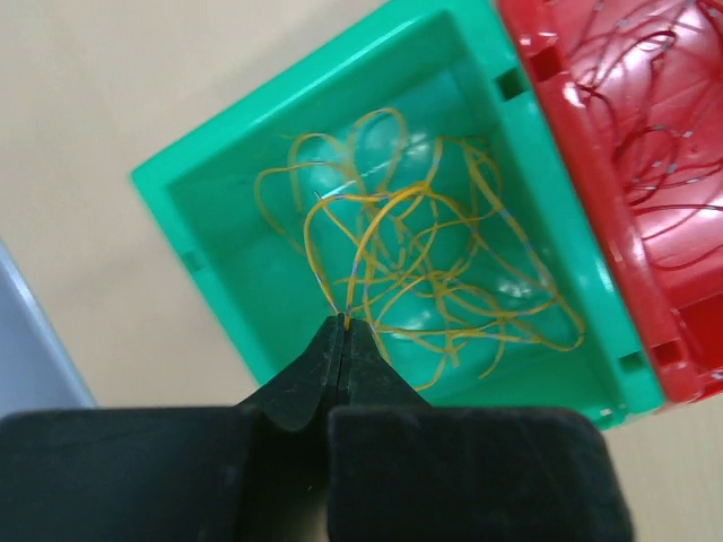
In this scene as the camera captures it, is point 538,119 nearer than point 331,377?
No

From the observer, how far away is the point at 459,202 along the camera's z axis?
20.0 centimetres

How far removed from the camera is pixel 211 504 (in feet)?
0.10

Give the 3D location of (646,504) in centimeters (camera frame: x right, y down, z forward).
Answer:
(14.7, 11.8, 22.8)

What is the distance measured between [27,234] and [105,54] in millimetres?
115

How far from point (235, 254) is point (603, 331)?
0.13 m

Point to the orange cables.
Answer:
[418, 260]

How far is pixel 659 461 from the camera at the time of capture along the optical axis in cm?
22.0

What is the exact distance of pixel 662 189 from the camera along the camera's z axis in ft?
0.60

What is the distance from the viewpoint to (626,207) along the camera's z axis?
0.399ft

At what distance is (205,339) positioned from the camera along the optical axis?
0.25m

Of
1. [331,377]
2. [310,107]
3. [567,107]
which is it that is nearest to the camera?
[331,377]

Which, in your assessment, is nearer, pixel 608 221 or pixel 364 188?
pixel 608 221

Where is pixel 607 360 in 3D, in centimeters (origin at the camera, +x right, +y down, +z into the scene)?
(7.7, 2.7, 14.0)

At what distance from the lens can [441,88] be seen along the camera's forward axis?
0.618 feet

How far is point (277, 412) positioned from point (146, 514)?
0.04m

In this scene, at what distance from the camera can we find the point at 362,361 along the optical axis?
0.10 metres

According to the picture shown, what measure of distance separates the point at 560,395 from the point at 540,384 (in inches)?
0.63
